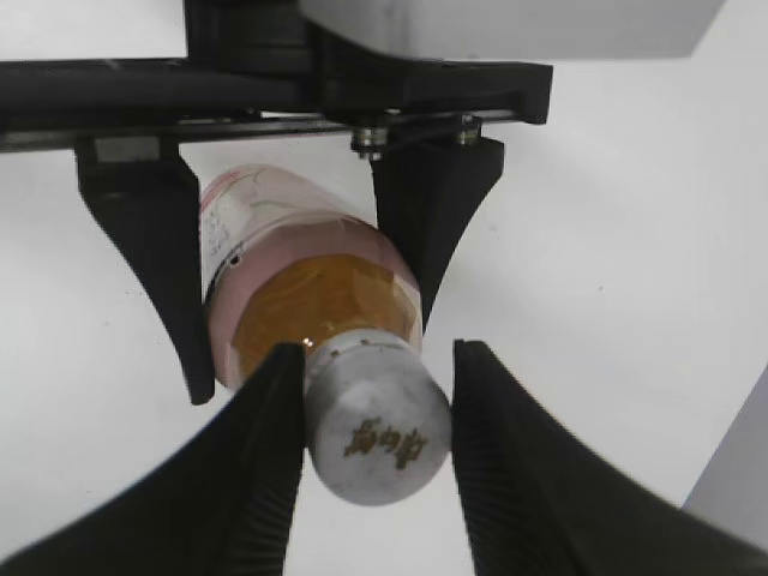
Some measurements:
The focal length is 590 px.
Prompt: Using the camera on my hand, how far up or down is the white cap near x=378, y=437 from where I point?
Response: That's 0.3 cm down, gripper frame.

